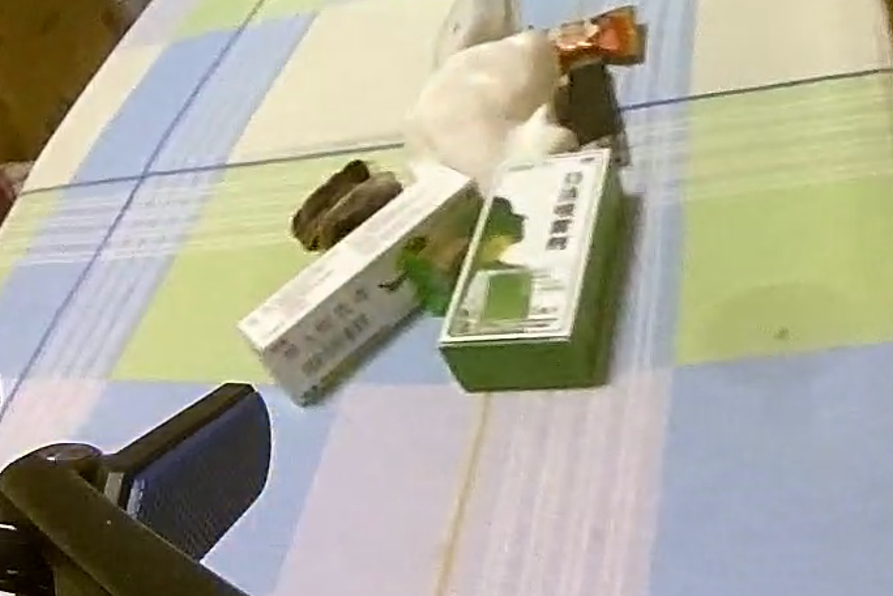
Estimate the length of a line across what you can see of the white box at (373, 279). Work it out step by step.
True size ~ 12.6 cm
Opposite edges: (267, 370), (477, 190)
Size in the image = sqrt((477 - 267)**2 + (370 - 190)**2) = 277 px
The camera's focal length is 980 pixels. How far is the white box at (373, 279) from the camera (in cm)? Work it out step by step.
Distance = focal length * true size / size in the image = 980 * 12.6 / 277 = 44.6 cm
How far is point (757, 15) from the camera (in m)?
0.557
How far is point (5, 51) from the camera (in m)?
1.248
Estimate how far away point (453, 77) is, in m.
0.497
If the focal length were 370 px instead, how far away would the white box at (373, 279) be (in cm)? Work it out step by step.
Distance = focal length * true size / size in the image = 370 * 12.6 / 277 = 16.8 cm
